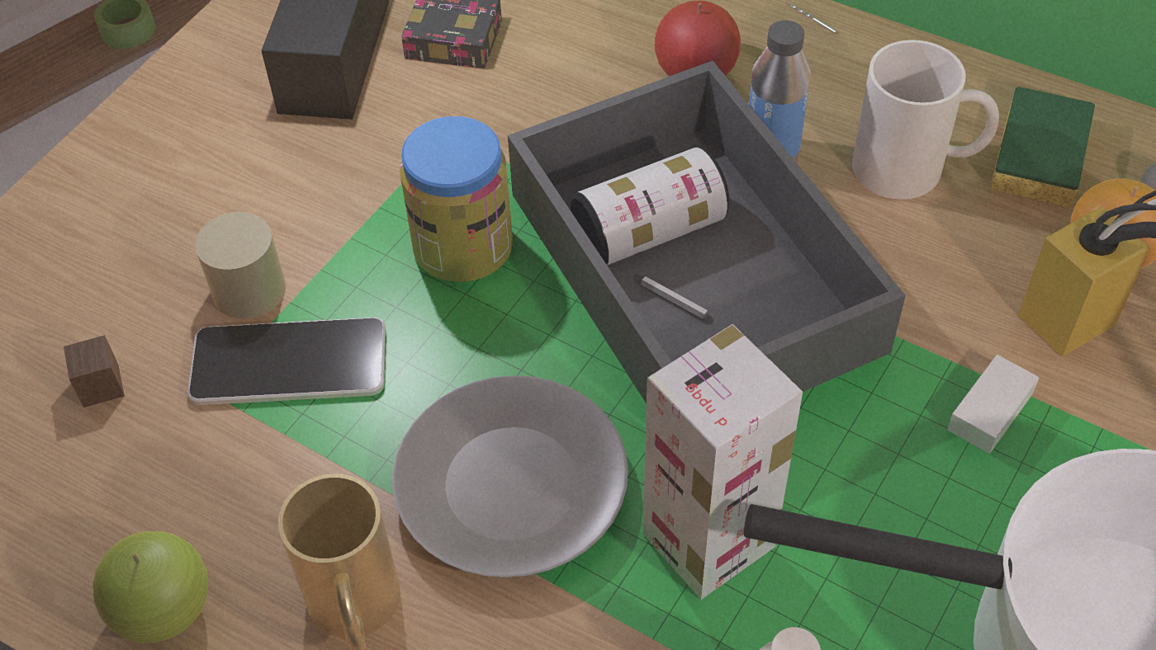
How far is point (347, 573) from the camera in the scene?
96.8cm

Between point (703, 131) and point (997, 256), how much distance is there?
0.937 ft

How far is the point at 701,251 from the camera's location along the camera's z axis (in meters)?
1.250

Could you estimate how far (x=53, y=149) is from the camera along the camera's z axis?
1.346 metres

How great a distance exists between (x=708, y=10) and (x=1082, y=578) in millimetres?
601

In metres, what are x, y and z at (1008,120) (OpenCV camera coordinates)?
(0.384, -0.182, 1.302)

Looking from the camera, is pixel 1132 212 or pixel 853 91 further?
pixel 853 91

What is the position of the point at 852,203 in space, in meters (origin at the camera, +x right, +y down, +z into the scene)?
(0.242, -0.107, 1.284)

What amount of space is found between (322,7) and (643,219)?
378 millimetres

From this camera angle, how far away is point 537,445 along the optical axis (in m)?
1.132

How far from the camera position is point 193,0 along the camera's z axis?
289.8cm

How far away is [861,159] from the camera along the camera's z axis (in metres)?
1.281

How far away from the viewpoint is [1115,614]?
1035 mm

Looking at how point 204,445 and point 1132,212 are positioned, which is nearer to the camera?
point 1132,212

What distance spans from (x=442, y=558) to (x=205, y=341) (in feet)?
0.968

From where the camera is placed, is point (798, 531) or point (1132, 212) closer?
point (798, 531)

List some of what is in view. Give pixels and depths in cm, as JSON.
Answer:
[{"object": "cylinder", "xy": [240, 265], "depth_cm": 117.1}, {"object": "box", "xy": [715, 455], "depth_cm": 89.9}]

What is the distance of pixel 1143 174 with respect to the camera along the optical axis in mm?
1267
